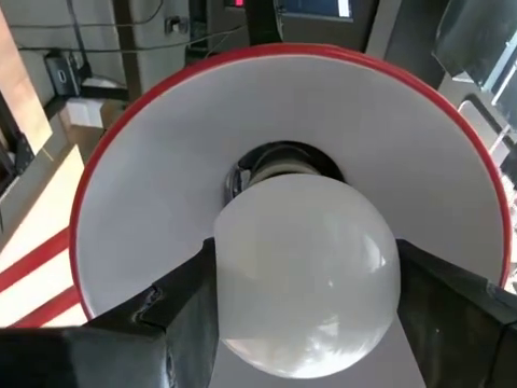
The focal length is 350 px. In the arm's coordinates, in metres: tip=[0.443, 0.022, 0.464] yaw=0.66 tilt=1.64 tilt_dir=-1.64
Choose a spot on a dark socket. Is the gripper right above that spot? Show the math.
Dark socket: pixel (282, 163)
Where the gripper would land: (104, 246)
Offset right in the picture ≈ 0.007 m
Offset up in the picture ≈ -0.029 m, ignoring height (the point only appears above the landing spot because of the viewpoint)
Picture right, in the arm's axes = (cos(yaw), sin(yaw)) = (cos(0.66), sin(0.66)) = (0.790, 0.613)
Picture up, in the arm's axes = (-sin(yaw), cos(yaw)) = (-0.613, 0.790)
Move = offset right × picture right + offset up × picture up = 0.007 × (0.790, 0.613) + (-0.029) × (-0.613, 0.790) = (0.023, -0.019) m
Goal = tip + move = (0.443, 0.022) + (0.023, -0.019) = (0.466, 0.003) m
Distance to move = √(0.023² + (-0.019)²) = 0.030 m
Lined up (within 0.02 m)? 0.030 ≥ 0.02, so no
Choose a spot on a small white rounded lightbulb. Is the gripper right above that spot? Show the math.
Small white rounded lightbulb: pixel (306, 274)
Where the gripper would land: (104, 246)
Offset right in the picture ≈ 0.022 m
Offset up in the picture ≈ 0.012 m, ignoring height (the point only appears below the landing spot because of the viewpoint)
Picture right, in the arm's axes = (cos(yaw), sin(yaw)) = (cos(0.66), sin(0.66)) = (0.790, 0.613)
Picture up, in the arm's axes = (-sin(yaw), cos(yaw)) = (-0.613, 0.790)
Move = offset right × picture right + offset up × picture up = 0.022 × (0.790, 0.613) + 0.012 × (-0.613, 0.790) = (0.010, 0.023) m
Goal = tip + move = (0.443, 0.022) + (0.010, 0.023) = (0.453, 0.045) m
Distance to move = √(0.010² + 0.023²) = 0.025 m
Lined up (within 0.02 m)? 0.025 ≥ 0.02, so no
